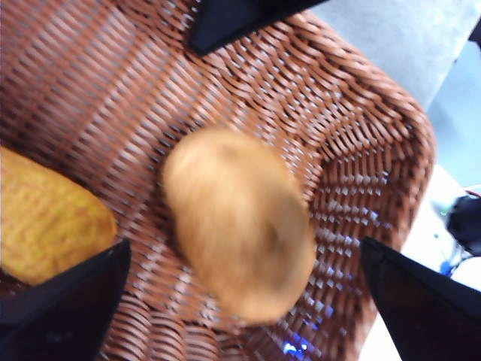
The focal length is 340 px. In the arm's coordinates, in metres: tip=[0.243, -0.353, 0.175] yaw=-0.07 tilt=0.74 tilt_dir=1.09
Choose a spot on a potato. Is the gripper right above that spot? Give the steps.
Potato: at (240, 222)
Spot straight below the gripper: (208, 262)
Gap right in the picture ≈ 0.015 m
Gap up in the picture ≈ 0.020 m
Picture right, in the arm's axes = (cos(yaw), sin(yaw)) = (cos(-0.07), sin(-0.07)) = (0.998, -0.070)
Picture up, in the arm's axes = (-sin(yaw), cos(yaw)) = (0.070, 0.998)
Move = gap right × picture right + gap up × picture up = 0.015 × (0.998, -0.070) + 0.020 × (0.070, 0.998) = (0.016, 0.019) m
New position = tip + move = (0.243, -0.353) + (0.016, 0.019) = (0.259, -0.334) m
Length of the move = √(0.016² + 0.019²) = 0.025 m
Lined up (within 0.02 m)? 0.025 ≥ 0.02, so no
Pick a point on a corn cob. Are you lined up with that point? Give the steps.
Corn cob: at (49, 218)
Spot straight below the gripper: (208, 262)
Gap right in the picture ≈ -0.078 m
Gap up in the picture ≈ 0.019 m
Picture right, in the arm's axes = (cos(yaw), sin(yaw)) = (cos(-0.07), sin(-0.07)) = (0.998, -0.070)
Picture up, in the arm's axes = (-sin(yaw), cos(yaw)) = (0.070, 0.998)
Move = gap right × picture right + gap up × picture up = -0.078 × (0.998, -0.070) + 0.019 × (0.070, 0.998) = (-0.077, 0.024) m
New position = tip + move = (0.243, -0.353) + (-0.077, 0.024) = (0.166, -0.329) m
Length of the move = √((-0.077)² + 0.024²) = 0.081 m
Lined up (within 0.02 m)? 0.081 ≥ 0.02, so no
